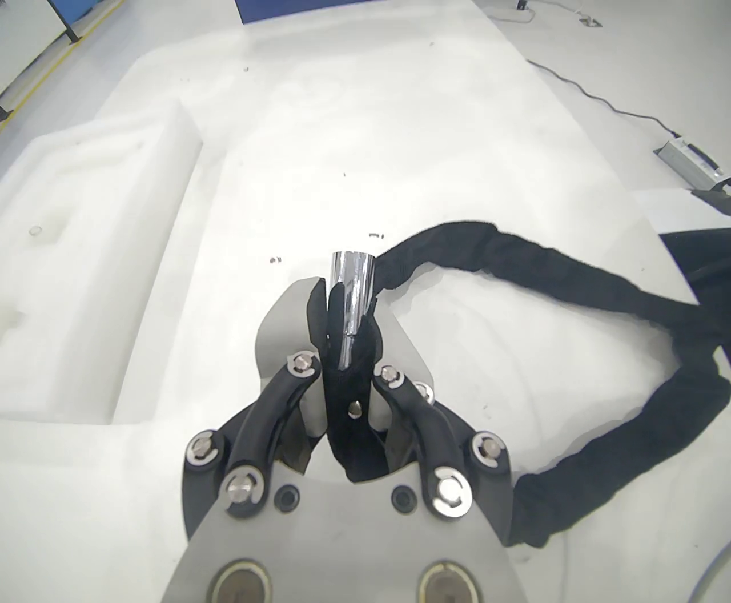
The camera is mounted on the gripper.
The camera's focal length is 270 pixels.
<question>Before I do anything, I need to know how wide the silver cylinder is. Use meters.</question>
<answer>approximately 0.016 m</answer>
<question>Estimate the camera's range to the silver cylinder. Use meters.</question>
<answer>approximately 0.121 m</answer>
